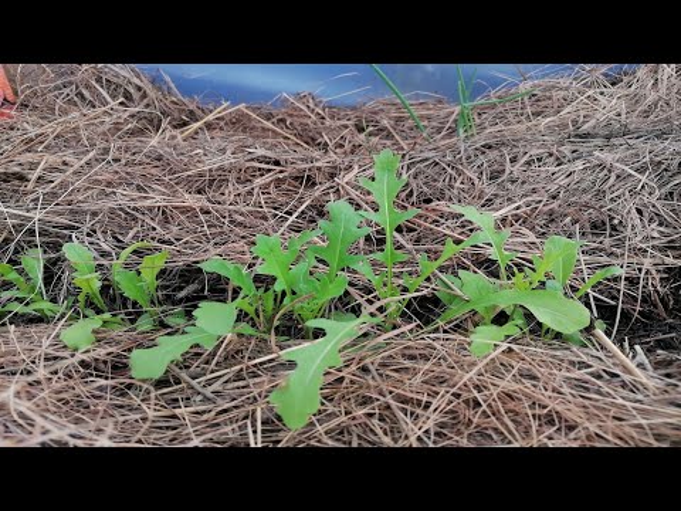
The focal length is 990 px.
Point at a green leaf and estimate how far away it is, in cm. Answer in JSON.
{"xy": [388, 212], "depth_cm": 88.0}
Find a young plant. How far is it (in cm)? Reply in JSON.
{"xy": [518, 290], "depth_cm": 82.5}
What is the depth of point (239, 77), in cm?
127.5
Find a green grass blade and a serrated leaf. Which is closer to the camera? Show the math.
Green grass blade: at (400, 98), depth ≈ 111.3 cm
Serrated leaf: at (535, 304), depth ≈ 80.3 cm
Compare the depths: 80.3 < 111.3
Closer: serrated leaf
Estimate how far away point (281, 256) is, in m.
0.82
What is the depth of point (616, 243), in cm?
92.9
